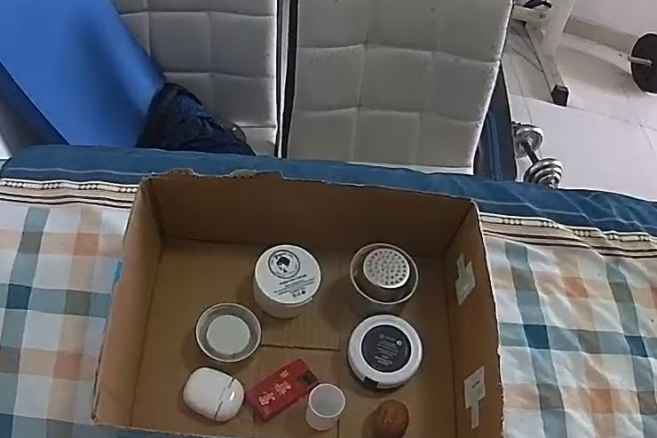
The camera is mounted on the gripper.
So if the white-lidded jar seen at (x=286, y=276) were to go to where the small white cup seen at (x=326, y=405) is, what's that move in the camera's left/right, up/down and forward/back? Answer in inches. 1.4 in right, 4.7 in down, 2.5 in back
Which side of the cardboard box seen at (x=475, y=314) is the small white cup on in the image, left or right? left
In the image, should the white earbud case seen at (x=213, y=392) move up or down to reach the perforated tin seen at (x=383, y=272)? up
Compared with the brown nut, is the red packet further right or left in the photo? left
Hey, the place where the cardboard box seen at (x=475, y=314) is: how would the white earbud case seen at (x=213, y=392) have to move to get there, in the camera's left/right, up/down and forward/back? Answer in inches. 9.9 in right, 2.8 in up, 0.2 in back
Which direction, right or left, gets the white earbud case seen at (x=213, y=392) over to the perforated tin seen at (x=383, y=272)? right
